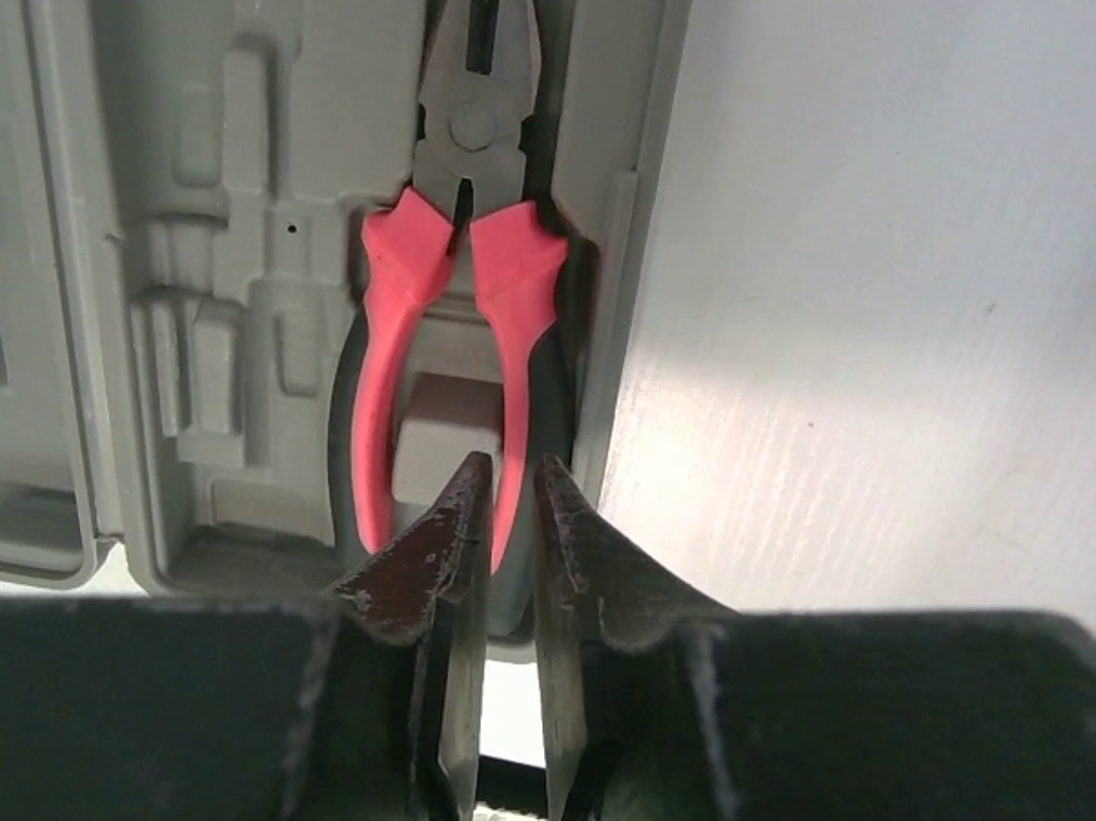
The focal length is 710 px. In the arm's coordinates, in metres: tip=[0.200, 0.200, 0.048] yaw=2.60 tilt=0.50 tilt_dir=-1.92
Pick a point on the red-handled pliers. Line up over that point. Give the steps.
Red-handled pliers: pixel (479, 88)
Spot straight below the gripper: (515, 437)
Error right in the picture: about -0.009 m
Error up in the picture: about 0.073 m
Picture right, in the arm's axes = (cos(yaw), sin(yaw)) = (cos(2.60), sin(2.60)) = (-0.857, 0.516)
Picture up, in the arm's axes = (-sin(yaw), cos(yaw)) = (-0.516, -0.857)
Move = error right * picture right + error up * picture up = -0.009 * (-0.857, 0.516) + 0.073 * (-0.516, -0.857) = (-0.030, -0.067) m
New position = tip + move = (0.200, 0.200) + (-0.030, -0.067) = (0.170, 0.133) m
Distance to move = sqrt((-0.030)^2 + (-0.067)^2) = 0.073 m
Already lined up (within 0.02 m)? 0.073 >= 0.02, so no
